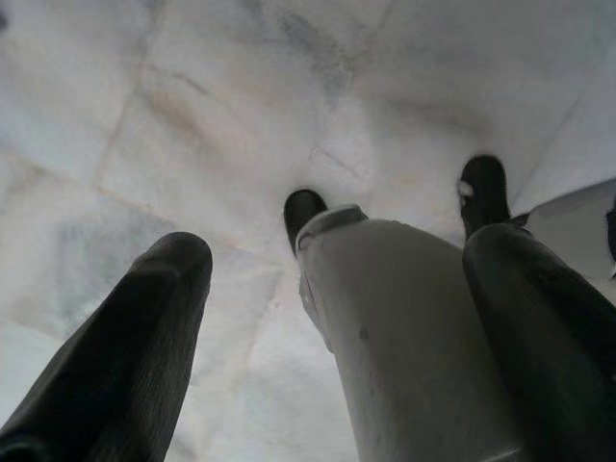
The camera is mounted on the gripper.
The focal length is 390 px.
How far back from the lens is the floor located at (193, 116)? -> 52.7 centimeters or so.
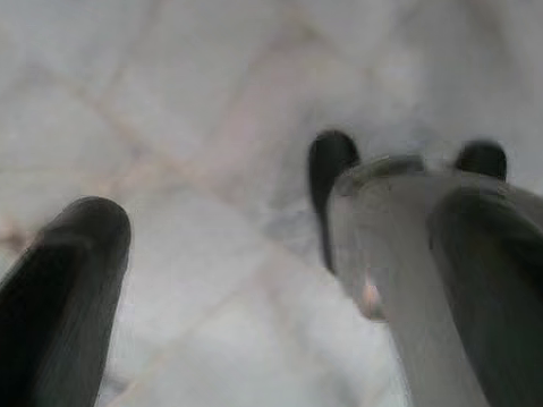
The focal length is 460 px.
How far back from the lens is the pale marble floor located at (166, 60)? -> 54.2 centimeters or so.
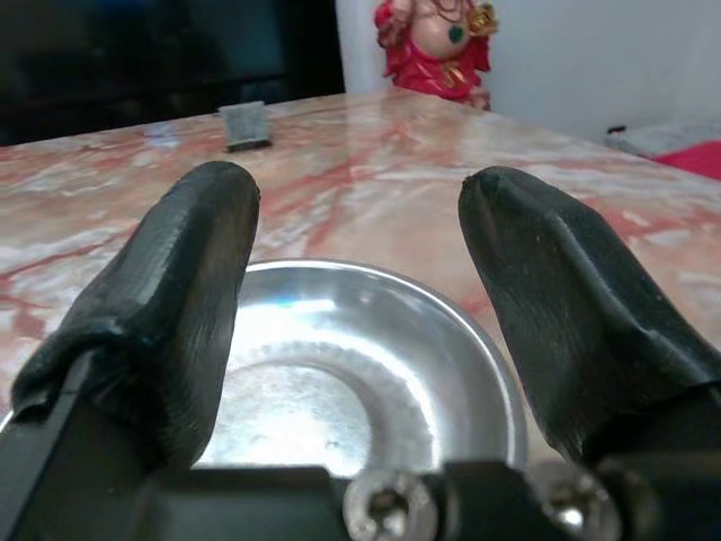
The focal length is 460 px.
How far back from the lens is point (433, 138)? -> 52.0 centimeters or so.
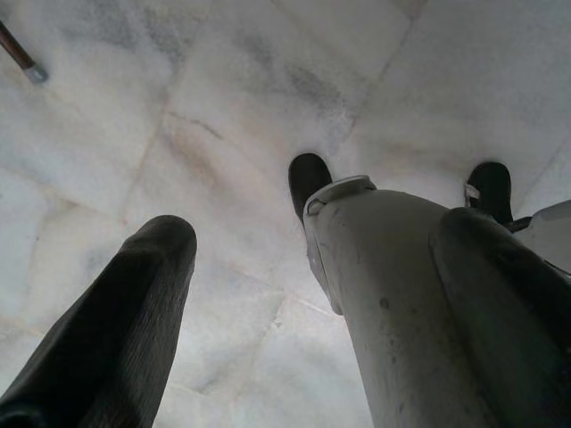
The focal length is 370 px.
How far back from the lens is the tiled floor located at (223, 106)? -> 53.2 centimeters or so.
